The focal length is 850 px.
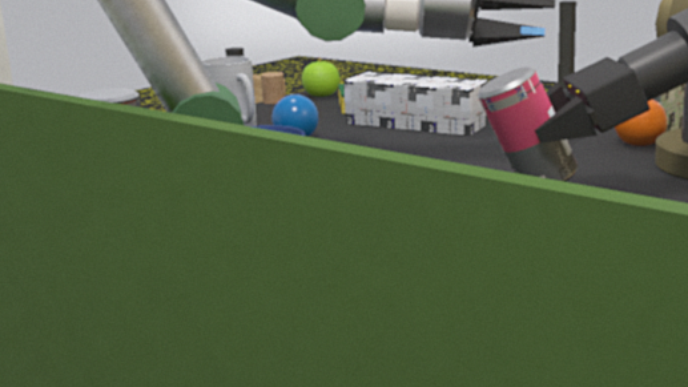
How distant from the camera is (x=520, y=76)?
852 mm

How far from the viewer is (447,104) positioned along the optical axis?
1.227m

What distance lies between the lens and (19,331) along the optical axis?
111.1 cm

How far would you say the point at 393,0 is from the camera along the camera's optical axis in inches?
37.91

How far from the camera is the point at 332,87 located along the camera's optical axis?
4.938ft

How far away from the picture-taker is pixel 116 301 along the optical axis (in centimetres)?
94.1

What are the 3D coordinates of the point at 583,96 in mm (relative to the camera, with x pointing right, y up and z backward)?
(242, 98, -840)

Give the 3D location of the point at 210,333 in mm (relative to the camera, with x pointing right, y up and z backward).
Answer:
(-128, -135, -844)

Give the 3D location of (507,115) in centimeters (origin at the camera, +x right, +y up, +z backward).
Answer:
(16.7, 8.0, -85.5)

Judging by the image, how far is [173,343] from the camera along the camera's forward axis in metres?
0.891

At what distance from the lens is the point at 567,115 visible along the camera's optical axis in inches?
32.74

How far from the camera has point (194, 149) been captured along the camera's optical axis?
2.569 feet

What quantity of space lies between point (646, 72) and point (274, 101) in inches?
30.70
